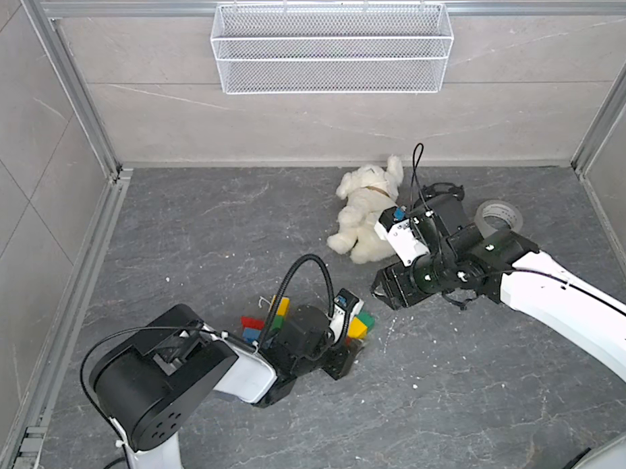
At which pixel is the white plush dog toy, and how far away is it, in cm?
(365, 189), 107.2 cm
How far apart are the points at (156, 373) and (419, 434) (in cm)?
52.0
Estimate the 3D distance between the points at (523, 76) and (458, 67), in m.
0.152
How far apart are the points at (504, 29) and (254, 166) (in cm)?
64.6
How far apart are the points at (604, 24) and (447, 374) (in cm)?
75.5
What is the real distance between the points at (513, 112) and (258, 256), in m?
0.679
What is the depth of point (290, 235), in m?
1.092
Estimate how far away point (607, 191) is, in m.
1.192
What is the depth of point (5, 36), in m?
0.855
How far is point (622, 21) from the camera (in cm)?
98.0
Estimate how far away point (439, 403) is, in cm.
86.4
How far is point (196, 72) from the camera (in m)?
1.057
